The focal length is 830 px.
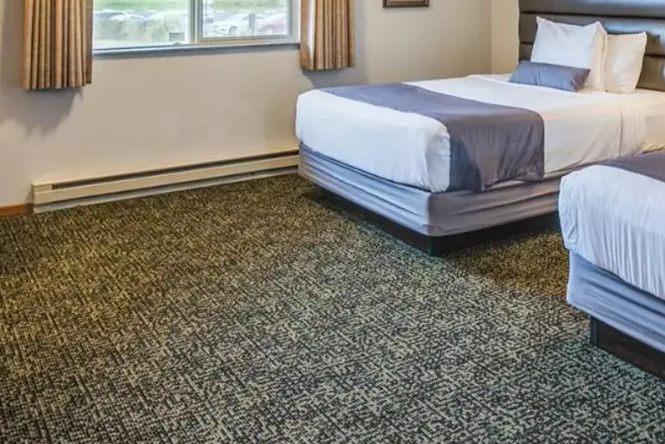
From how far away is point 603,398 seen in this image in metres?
2.84

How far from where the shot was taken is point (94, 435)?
286 cm

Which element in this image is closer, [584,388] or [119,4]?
[584,388]

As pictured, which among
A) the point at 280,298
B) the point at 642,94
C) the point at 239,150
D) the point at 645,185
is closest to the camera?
the point at 645,185

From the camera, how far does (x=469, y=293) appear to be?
3.83 meters

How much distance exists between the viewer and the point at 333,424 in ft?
9.24

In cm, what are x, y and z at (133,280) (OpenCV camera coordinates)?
(-93, 26, 420)

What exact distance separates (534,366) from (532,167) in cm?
155

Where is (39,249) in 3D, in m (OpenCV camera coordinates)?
(-1.52, 0.12, 4.70)

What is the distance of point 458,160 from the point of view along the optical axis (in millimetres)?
4108

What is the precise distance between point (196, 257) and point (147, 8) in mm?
2058

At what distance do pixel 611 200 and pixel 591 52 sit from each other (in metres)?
2.56

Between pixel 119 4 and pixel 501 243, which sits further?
pixel 119 4

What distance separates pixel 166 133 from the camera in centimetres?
572

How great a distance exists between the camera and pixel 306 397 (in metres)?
3.00

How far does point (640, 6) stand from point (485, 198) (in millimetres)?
1877

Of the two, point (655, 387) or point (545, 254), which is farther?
point (545, 254)

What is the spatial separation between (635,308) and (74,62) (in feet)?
12.1

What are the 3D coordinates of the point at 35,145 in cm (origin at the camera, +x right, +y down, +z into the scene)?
(-179, -49, 534)

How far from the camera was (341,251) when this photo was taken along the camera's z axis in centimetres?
445

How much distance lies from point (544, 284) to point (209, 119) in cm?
285

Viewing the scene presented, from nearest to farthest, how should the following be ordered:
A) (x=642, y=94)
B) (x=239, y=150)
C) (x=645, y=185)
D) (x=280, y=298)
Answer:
(x=645, y=185) < (x=280, y=298) < (x=642, y=94) < (x=239, y=150)

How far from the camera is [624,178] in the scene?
291 centimetres
